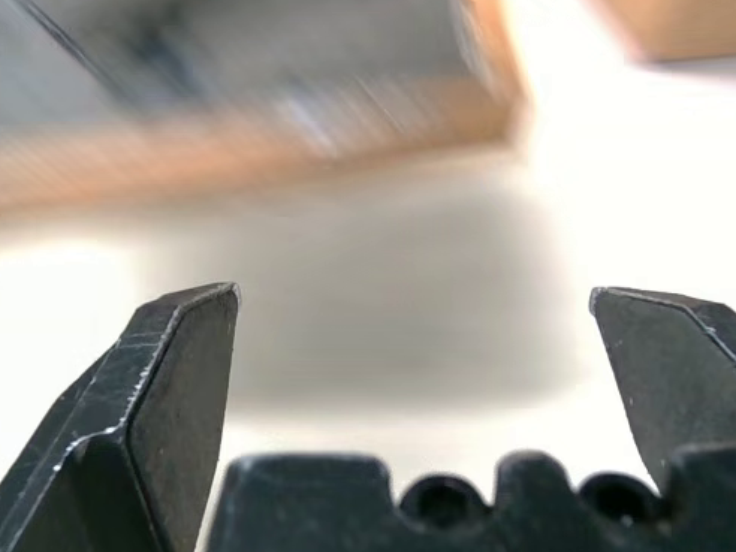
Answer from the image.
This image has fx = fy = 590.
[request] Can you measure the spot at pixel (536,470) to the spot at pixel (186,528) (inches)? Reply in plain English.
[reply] The segment joining the spot at pixel (536,470) and the spot at pixel (186,528) has a length of 1.7in.
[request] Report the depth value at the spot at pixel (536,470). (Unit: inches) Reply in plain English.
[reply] Relative to the camera, the spot at pixel (536,470) sits at a depth of 2.4in.
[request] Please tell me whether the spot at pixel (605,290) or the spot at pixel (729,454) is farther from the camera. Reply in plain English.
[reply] Of the spot at pixel (605,290) and the spot at pixel (729,454), the one farther from the camera is the spot at pixel (605,290).
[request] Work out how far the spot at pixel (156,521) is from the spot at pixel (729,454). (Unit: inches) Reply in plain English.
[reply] The direct distance between the spot at pixel (156,521) and the spot at pixel (729,454) works out to 2.4in.
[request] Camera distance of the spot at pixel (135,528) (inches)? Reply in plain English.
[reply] From where the picture was taken, the spot at pixel (135,528) is about 2.5in away.
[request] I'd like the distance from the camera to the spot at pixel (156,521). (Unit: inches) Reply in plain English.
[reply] The z-distance from the camera to the spot at pixel (156,521) is 2.5in.
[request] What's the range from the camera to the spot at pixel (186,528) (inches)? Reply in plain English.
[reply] In this image, the depth of the spot at pixel (186,528) is roughly 2.8in.
